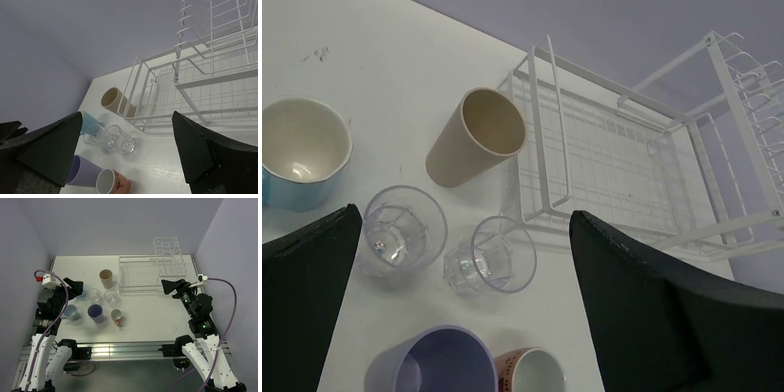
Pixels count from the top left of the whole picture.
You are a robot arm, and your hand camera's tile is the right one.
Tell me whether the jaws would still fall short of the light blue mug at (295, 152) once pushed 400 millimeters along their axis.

No

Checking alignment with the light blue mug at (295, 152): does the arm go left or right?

Left

